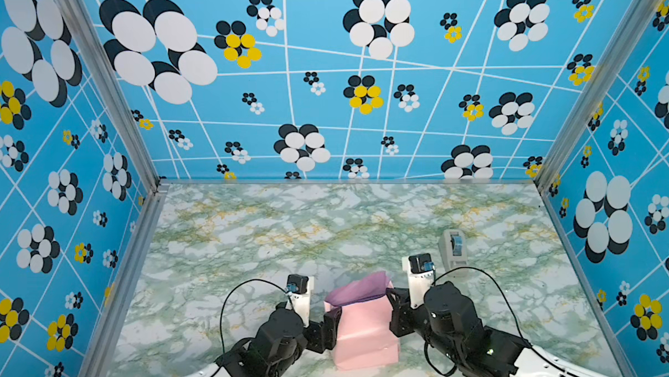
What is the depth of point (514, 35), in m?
0.93
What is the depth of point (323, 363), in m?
0.89
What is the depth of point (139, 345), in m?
0.92
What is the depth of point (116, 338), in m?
0.93
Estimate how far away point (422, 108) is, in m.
1.09
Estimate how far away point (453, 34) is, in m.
0.93
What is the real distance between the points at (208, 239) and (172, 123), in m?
0.33
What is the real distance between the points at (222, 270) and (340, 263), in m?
0.30
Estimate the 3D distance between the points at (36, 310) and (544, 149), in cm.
132.2
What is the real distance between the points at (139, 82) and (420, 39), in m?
0.69
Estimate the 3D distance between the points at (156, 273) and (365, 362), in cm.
56.5
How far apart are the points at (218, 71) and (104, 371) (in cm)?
73.8
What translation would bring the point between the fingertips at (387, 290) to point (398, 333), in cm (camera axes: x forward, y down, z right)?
-9.5, 5.9, 0.4
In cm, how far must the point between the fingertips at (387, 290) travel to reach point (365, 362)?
17.7
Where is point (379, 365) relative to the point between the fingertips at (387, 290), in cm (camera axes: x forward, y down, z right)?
6.2, 17.3, -0.7
